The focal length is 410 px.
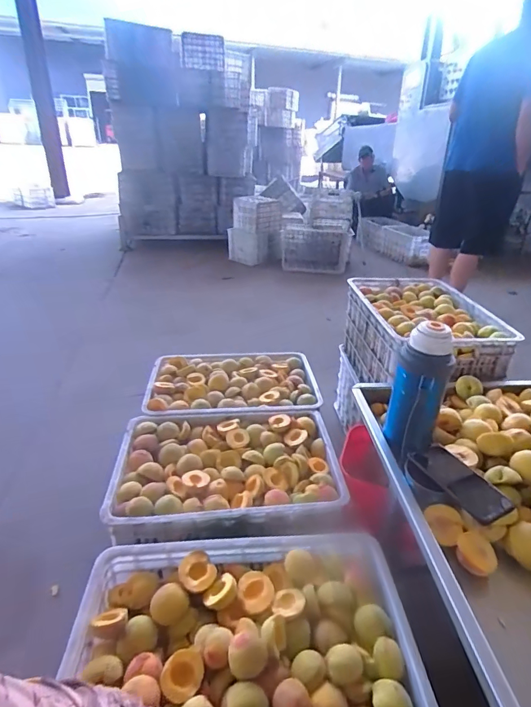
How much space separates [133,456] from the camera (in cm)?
102.6

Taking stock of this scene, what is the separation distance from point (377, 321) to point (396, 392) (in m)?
0.460

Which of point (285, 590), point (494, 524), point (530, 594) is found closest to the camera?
point (530, 594)

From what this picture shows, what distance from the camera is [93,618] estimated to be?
0.693 m

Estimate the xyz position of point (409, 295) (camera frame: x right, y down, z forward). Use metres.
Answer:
(0.501, -0.200, 1.377)

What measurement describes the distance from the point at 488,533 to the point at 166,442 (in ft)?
2.486

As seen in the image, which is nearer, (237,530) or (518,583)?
(518,583)

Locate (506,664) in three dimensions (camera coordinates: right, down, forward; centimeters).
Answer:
(31.2, 40.3, 52.2)

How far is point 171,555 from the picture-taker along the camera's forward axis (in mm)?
783

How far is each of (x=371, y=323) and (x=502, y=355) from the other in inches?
14.45

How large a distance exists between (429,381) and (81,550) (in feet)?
3.658

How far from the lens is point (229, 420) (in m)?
1.142

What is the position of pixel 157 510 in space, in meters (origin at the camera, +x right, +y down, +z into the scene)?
(-0.225, 0.331, 0.871)

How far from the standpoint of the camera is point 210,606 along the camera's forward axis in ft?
2.363

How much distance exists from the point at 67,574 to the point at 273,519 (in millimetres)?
673

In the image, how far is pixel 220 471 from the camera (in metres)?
0.984

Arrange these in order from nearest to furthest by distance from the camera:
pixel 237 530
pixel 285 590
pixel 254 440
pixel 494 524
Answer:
pixel 494 524 → pixel 285 590 → pixel 237 530 → pixel 254 440

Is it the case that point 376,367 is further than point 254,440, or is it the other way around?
point 376,367

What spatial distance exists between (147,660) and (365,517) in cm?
47.7

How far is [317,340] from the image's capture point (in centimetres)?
262.9

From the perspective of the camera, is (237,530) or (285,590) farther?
(237,530)

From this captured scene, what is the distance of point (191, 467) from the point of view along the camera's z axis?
1.009 metres

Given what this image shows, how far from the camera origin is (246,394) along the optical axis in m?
1.302
